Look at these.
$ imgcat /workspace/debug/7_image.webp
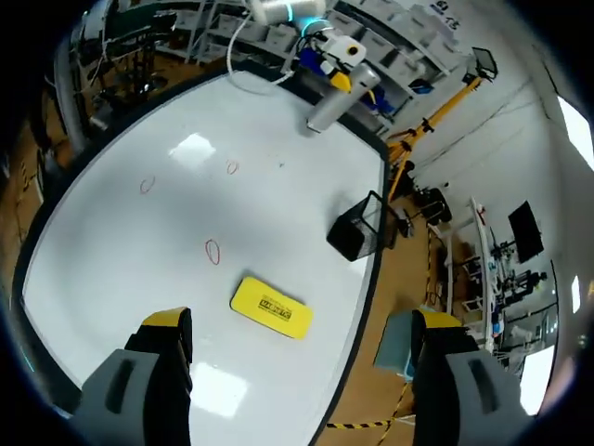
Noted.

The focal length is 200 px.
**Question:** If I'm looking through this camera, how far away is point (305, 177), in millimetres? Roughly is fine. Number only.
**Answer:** 392

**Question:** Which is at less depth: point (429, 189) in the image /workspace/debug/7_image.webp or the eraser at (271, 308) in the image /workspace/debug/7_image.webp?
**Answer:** eraser at (271, 308) in the image /workspace/debug/7_image.webp

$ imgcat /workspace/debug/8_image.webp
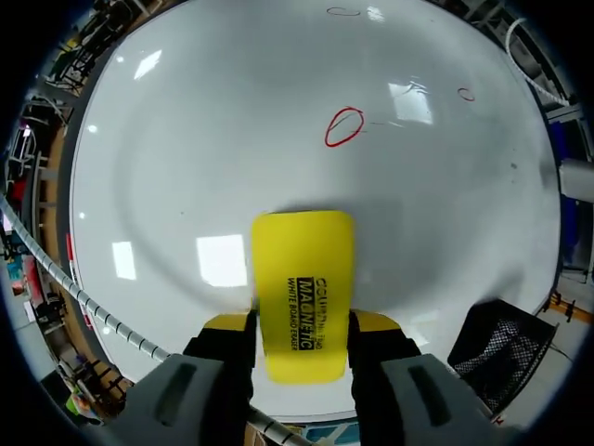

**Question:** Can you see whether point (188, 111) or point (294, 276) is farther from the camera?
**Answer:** point (188, 111)

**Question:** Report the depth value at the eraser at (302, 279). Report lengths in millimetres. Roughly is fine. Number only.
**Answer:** 84

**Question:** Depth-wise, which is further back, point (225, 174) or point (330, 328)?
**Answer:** point (225, 174)

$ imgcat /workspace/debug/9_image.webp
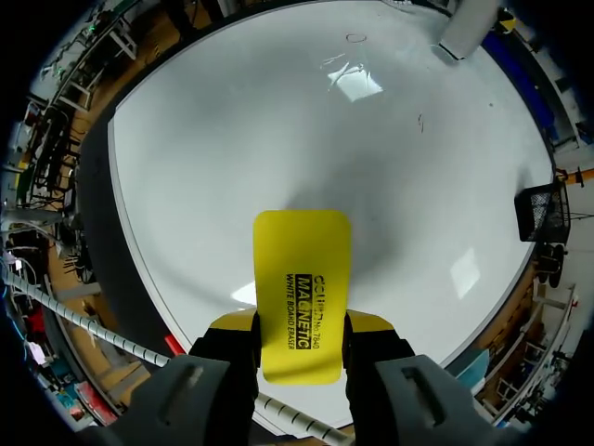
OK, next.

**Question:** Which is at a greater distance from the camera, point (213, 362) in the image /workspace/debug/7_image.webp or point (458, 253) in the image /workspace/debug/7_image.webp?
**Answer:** point (458, 253) in the image /workspace/debug/7_image.webp

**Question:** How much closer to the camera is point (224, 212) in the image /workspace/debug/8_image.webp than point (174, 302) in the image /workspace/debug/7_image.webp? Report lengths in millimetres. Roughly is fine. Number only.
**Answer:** 86

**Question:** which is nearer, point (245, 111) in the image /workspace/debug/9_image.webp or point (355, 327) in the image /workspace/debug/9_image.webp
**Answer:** point (355, 327) in the image /workspace/debug/9_image.webp

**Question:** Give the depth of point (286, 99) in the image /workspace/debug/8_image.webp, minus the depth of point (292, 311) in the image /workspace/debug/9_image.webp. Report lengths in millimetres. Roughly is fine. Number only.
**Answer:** 26

